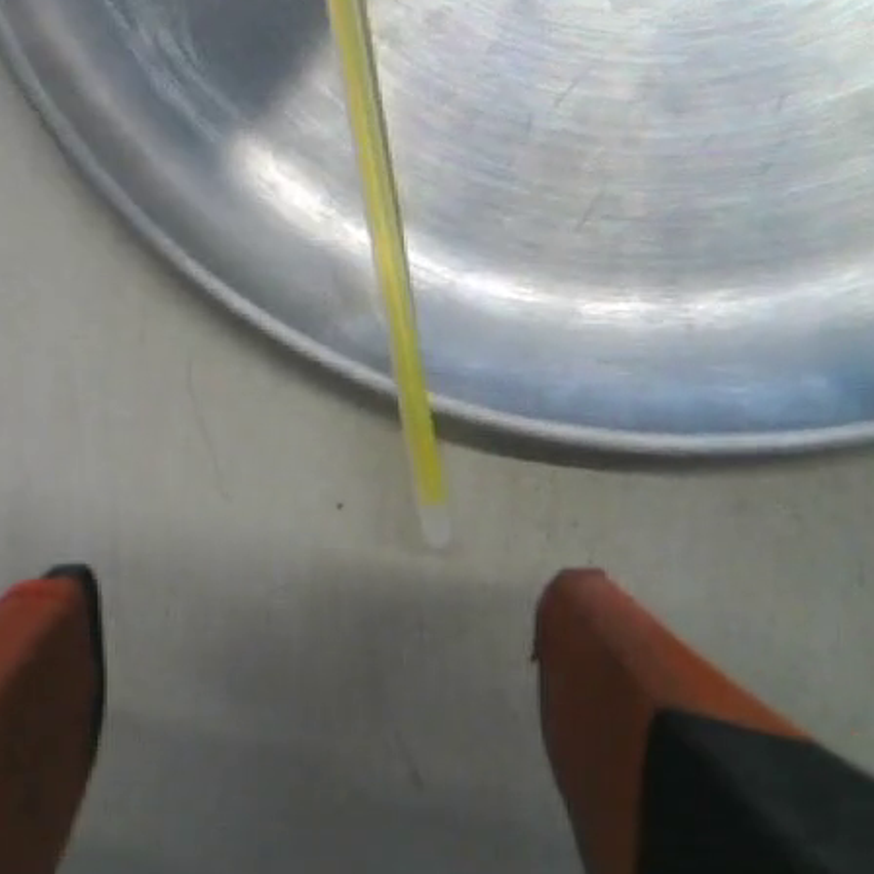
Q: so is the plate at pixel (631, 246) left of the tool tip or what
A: No
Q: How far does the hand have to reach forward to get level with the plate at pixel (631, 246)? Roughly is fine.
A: 0.06 meters
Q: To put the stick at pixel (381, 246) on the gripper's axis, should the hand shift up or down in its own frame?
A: Up
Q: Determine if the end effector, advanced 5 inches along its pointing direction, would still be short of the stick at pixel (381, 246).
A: No
